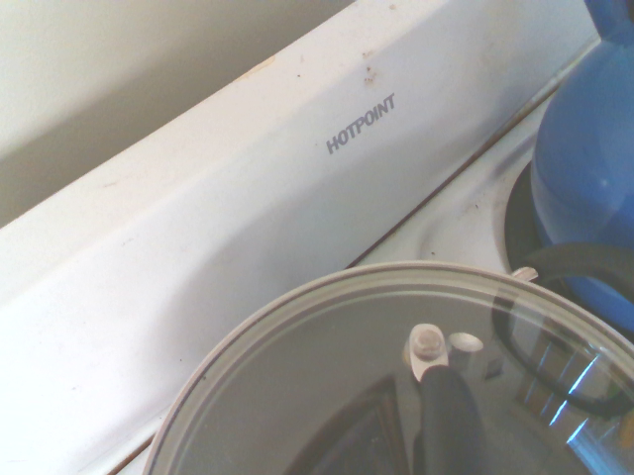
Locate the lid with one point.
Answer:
(396, 385)

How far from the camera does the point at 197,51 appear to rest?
400 mm

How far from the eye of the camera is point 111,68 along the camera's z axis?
38.2 cm

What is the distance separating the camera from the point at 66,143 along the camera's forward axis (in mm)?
377

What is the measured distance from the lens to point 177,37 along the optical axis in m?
0.394

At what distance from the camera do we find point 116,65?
0.383m

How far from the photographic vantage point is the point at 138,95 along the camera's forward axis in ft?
1.286

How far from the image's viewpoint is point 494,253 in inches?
12.64
